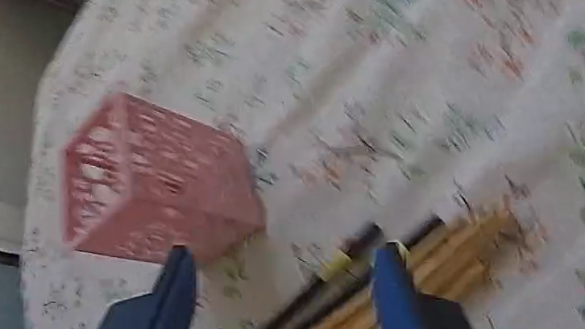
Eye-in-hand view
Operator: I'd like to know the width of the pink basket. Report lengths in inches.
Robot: 5.0 in
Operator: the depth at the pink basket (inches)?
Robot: 9.8 in
